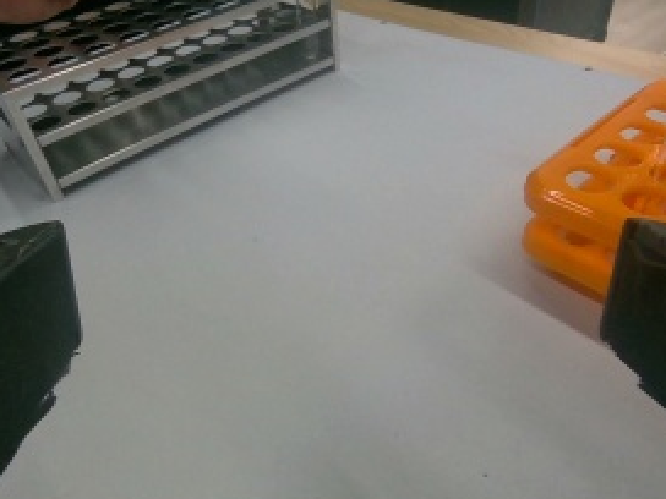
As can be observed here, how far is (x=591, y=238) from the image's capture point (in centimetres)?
21.1

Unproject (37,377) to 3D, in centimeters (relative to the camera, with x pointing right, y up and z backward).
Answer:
(-4.1, -1.8, -7.2)

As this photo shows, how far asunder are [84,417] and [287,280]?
0.343 ft

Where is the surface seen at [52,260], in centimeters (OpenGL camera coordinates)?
(-4.1, -0.2, -7.6)

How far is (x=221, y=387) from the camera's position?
0.689 feet

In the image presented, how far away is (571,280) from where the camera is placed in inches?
9.48

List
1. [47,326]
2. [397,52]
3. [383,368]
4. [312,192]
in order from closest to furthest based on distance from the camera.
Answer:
1. [47,326]
2. [383,368]
3. [312,192]
4. [397,52]

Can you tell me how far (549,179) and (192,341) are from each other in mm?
163

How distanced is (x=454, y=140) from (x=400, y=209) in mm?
78

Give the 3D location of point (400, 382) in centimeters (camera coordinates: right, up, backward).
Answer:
(2.5, -5.1, -20.7)

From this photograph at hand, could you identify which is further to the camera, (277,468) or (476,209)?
(476,209)

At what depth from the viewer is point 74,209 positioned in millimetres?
312

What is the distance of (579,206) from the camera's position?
206mm

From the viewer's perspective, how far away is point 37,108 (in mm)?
320

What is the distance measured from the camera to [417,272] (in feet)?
0.826

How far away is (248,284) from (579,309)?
5.71 inches

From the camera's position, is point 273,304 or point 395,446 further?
point 273,304

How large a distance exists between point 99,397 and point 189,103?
22.1 centimetres

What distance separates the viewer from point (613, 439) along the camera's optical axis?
18.5 cm

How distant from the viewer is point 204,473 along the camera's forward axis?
7.24 inches

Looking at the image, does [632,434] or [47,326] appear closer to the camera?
[47,326]

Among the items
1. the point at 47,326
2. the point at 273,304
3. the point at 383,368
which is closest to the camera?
the point at 47,326

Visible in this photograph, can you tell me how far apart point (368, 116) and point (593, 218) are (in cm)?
20.0
